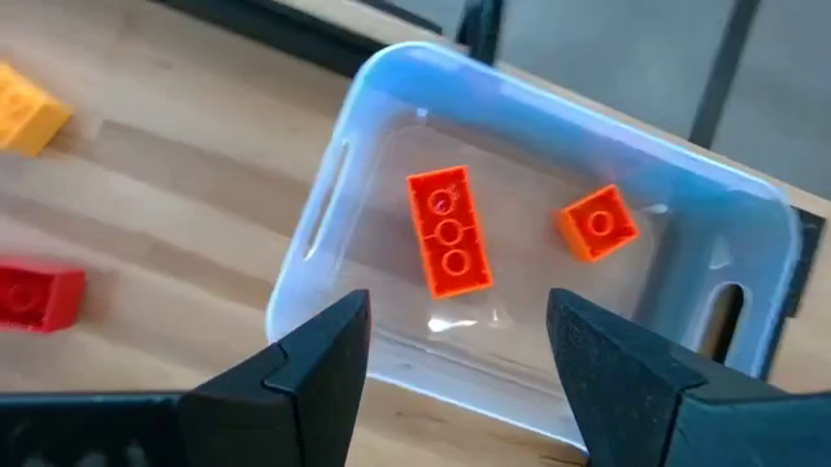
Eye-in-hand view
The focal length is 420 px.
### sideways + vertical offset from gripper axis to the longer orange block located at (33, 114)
20.7 cm left, then 3.9 cm up

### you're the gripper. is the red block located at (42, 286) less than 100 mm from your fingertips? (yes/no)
No

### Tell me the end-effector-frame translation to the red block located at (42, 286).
20.1 cm left, then 4.1 cm down, then 8.9 cm forward

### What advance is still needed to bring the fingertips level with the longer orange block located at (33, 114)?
12.1 cm

